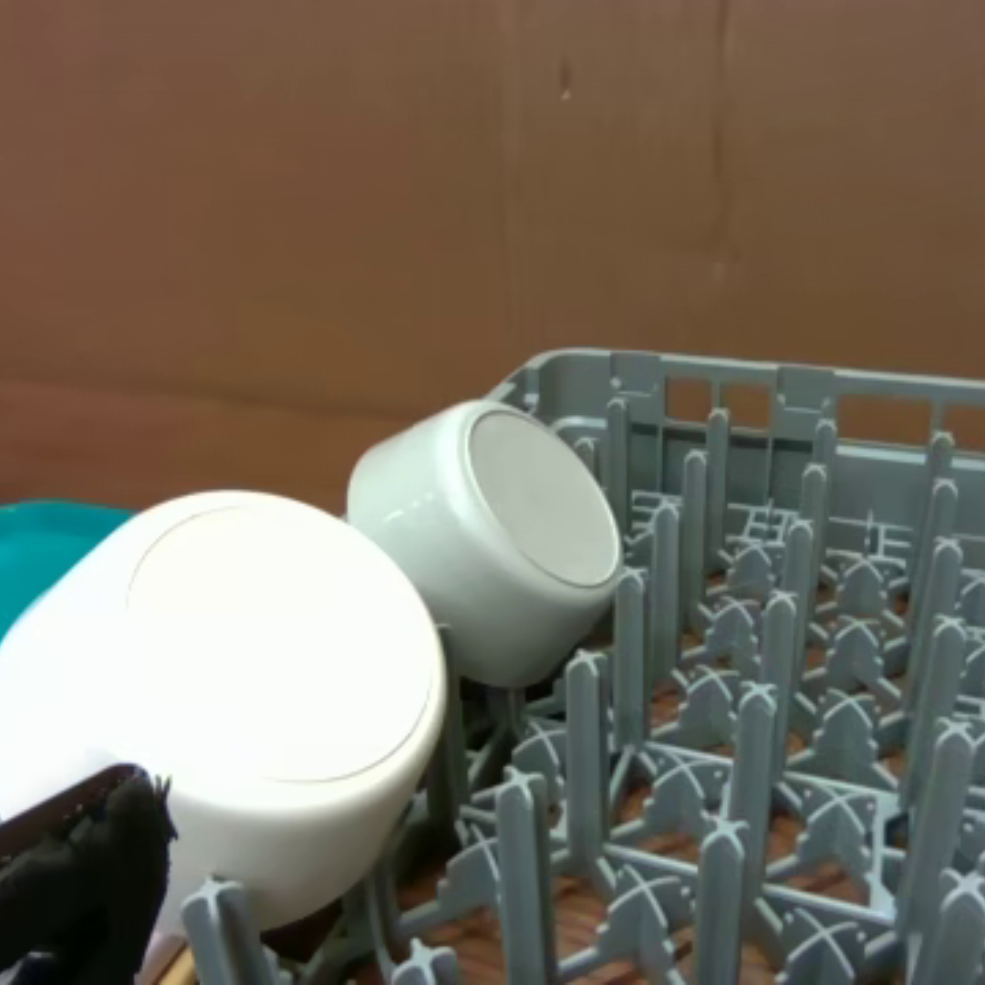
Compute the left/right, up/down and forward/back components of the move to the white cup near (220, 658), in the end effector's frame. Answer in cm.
left: 8.8 centimeters, then down: 5.6 centimeters, then forward: 10.6 centimeters
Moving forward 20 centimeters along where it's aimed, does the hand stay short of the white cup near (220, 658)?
no
